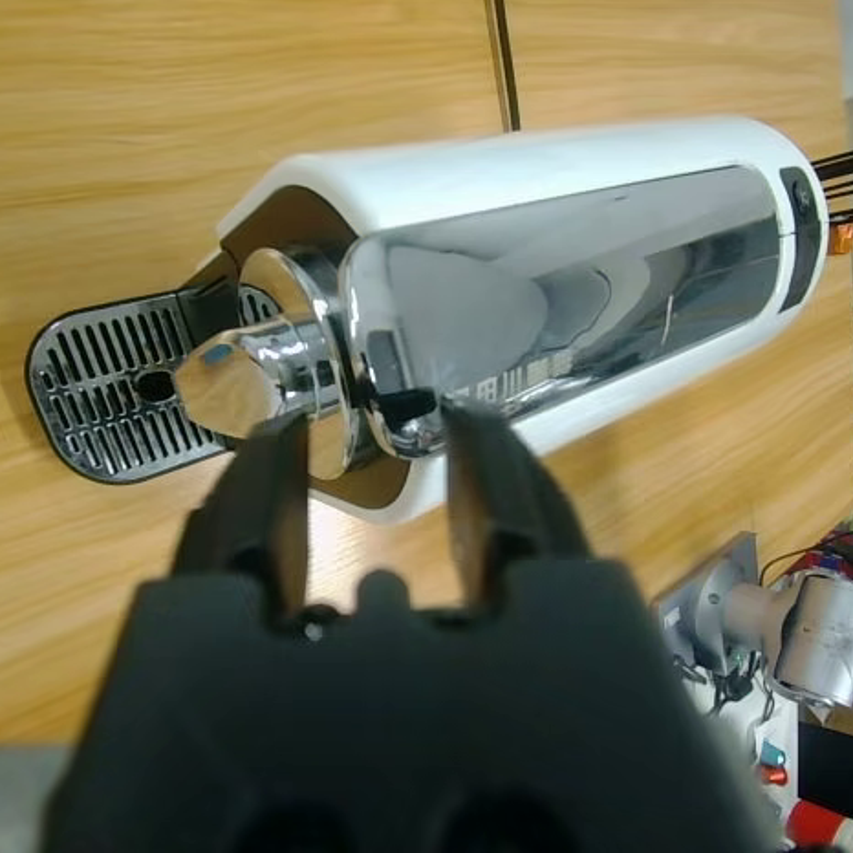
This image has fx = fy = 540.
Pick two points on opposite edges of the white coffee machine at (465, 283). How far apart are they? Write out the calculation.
True size: about 31.1 cm
Edges: (77, 472), (776, 132)
Size in pixels = sqrt((776 - 77)^2 + (472 - 132)^2) = 777 px
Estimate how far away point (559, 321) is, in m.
0.142
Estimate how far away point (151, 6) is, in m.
0.267
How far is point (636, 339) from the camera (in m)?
0.157
